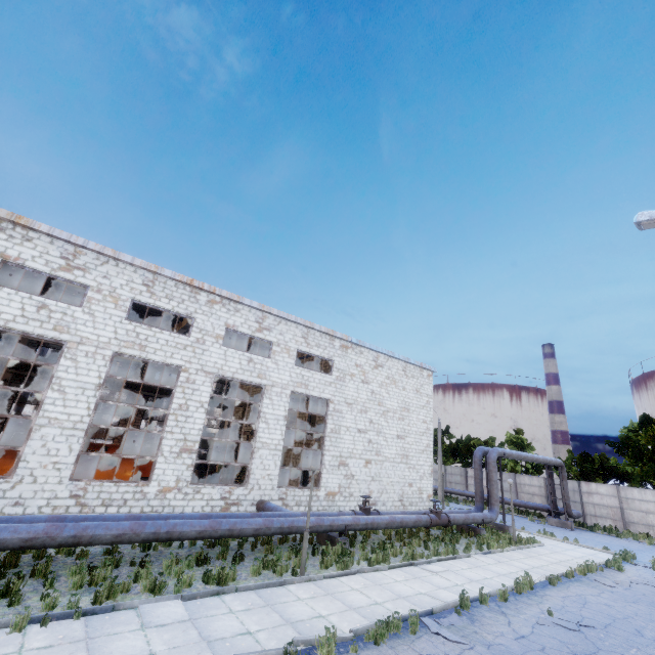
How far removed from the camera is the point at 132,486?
13516mm

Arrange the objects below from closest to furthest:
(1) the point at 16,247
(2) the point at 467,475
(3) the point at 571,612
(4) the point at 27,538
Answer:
(4) the point at 27,538 → (3) the point at 571,612 → (1) the point at 16,247 → (2) the point at 467,475

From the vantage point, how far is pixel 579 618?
390 inches

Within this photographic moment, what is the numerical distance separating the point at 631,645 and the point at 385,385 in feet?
53.1

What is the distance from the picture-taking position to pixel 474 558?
15.2 m

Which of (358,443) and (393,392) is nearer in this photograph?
(358,443)

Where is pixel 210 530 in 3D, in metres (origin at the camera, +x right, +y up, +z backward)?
(-3.90, -6.76, -10.90)

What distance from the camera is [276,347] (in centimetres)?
1905

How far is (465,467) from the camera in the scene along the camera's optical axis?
4334cm

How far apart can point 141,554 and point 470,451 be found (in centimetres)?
4162

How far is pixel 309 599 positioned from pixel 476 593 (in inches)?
234

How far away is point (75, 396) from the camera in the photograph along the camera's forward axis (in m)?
13.0

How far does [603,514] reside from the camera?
96.5 ft

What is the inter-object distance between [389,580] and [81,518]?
10.1 metres

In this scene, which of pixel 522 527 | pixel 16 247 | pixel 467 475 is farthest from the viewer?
pixel 467 475

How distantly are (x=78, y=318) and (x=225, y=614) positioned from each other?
1222cm

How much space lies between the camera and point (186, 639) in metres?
6.75

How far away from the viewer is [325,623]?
7.96 meters

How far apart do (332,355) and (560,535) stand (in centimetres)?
2105

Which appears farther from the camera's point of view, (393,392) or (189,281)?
(393,392)

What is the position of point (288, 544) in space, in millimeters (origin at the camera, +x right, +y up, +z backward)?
(-1679, -9266, -13953)

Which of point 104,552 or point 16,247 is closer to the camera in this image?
point 104,552

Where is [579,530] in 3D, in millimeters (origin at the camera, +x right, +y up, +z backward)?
(20630, -16613, -26781)
